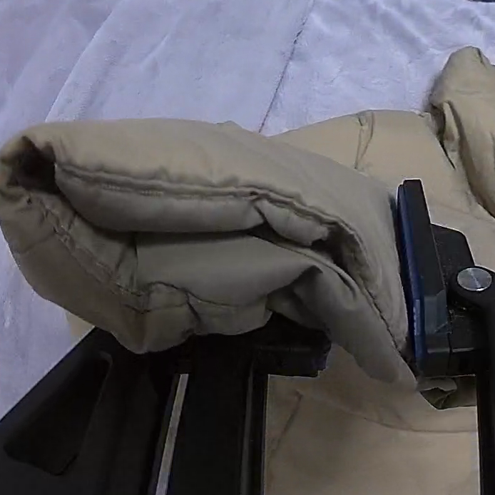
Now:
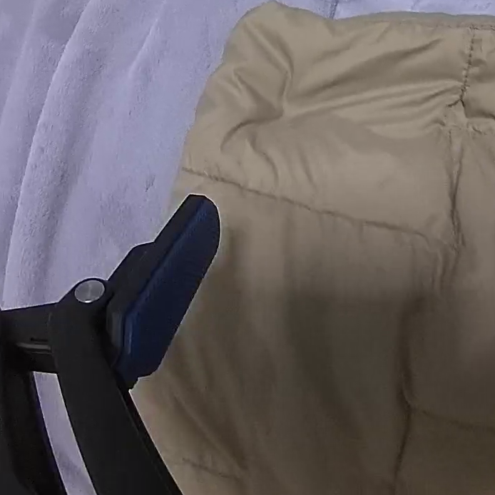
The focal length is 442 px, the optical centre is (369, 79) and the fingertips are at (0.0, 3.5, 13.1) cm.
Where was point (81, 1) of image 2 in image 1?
[109, 2]
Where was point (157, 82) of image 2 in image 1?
[162, 78]
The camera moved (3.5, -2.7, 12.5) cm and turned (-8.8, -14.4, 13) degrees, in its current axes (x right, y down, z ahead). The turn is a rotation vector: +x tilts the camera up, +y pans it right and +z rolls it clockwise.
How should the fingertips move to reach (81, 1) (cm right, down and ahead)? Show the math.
Match in image 1: (109, 2)
Lens distortion: large, but it has little effect on this depth
Without the rotation = (109, 2) rotated by (8.8, 14.4, -13) degrees = (220, -13)
Parallax in x = 220 - 81 = 139 px
Pixels from centre = 220 - 369 = -149 px
Depth = (focal length * move right - pixels from centre * move ahead) / parallax = (442 * 3.5 - (-149) * 12.5) / 139 = (1547 - (-1862.5)) / 139 = 3409.5 / 139 = 24.5 cm
Right of the camera ≈ -19.2 cm
Down from the camera ≈ -5.2 cm
Offset = (right, down, depth) - fingertips = (-19.2, -5.2, 24.5) - (0.0, 3.5, 13.1) = (-19.2, -8.7, 11.4) cm
If I closed now, would that point be between the fingertips? no
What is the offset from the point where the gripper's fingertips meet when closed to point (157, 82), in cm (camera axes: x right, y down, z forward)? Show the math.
Match in image 1: (162, 78)
Lens distortion: large, but it has little effect on this depth
Without the rotation = (162, 78) rotated by (8.8, 14.4, -13) degrees = (281, 44)
Parallax in x = 281 - 157 = 124 px
Pixels from centre = 281 - 369 = -88 px
Depth = (focal length * move right - pixels from centre * move ahead) / parallax = (442 * 3.5 - (-88) * 12.5) / 124 = (1547 - (-1100)) / 124 = 2647 / 124 = 21.3 cm
Right of the camera ≈ -11.1 cm
Down from the camera ≈ 0.1 cm
Offset = (right, down, depth) - fingertips = (-11.1, 0.1, 21.3) - (0.0, 3.5, 13.1) = (-11.1, -3.4, 8.2) cm
If I closed now, would that point be between the fingertips? no
